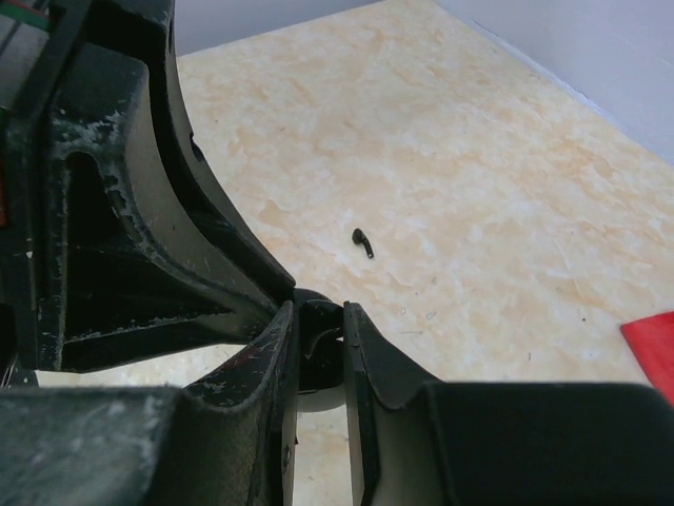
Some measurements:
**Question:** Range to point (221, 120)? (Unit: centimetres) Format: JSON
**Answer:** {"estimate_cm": 51.1}

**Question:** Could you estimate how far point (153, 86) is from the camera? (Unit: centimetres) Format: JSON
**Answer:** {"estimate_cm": 8.9}

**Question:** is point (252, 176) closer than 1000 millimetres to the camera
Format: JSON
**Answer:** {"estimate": true}

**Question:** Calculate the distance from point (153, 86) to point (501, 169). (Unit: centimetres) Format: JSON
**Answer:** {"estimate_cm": 46.5}

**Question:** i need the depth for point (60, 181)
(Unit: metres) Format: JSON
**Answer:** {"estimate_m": 0.062}

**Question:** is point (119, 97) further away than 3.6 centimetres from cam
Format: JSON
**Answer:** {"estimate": true}

